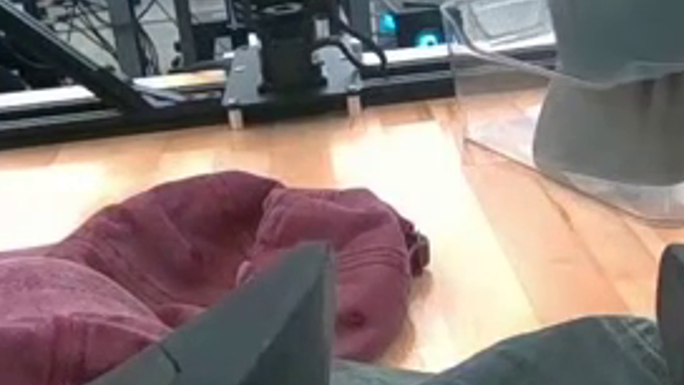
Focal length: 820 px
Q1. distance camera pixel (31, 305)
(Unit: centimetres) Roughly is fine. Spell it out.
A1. Thirty-four centimetres.

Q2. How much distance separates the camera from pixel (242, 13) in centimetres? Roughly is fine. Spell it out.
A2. Seventy-three centimetres.

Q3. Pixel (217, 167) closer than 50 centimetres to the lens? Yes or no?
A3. No.

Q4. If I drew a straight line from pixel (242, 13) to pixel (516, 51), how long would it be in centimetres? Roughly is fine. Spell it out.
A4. Twenty-six centimetres.

